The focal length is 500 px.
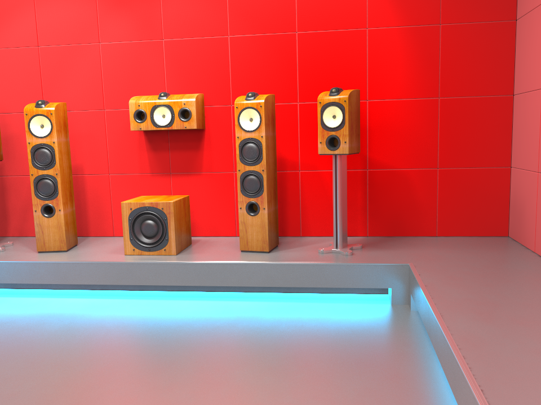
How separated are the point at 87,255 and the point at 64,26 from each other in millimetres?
1784

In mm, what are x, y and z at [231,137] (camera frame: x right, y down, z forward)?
(-294, -490, 3768)

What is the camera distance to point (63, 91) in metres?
3.91

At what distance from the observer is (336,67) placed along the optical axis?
11.8 feet

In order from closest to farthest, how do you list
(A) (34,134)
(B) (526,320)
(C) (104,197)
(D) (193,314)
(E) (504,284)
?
1. (B) (526,320)
2. (E) (504,284)
3. (D) (193,314)
4. (A) (34,134)
5. (C) (104,197)

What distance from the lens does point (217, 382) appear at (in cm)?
209

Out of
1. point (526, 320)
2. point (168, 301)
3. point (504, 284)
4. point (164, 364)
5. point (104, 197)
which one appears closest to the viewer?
point (526, 320)

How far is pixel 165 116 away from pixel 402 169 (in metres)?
1.75

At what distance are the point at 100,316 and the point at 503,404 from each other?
88.3 inches

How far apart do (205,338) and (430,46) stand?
248 centimetres

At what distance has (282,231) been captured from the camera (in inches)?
150

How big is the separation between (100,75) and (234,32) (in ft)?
3.58

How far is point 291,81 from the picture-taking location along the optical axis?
3.65m

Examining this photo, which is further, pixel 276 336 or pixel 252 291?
pixel 252 291

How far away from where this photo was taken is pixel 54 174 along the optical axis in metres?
3.43

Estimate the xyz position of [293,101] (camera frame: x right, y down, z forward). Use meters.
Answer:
(0.17, -0.74, 3.67)

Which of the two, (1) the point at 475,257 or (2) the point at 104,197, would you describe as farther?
(2) the point at 104,197

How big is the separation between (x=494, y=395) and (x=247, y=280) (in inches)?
71.5

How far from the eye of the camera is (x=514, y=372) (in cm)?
158

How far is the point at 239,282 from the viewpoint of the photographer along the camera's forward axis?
308 cm

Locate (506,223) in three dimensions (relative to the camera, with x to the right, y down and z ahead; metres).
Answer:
(1.70, 0.15, 3.56)

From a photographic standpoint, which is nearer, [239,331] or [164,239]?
[239,331]

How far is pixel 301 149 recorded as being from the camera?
3.70 meters
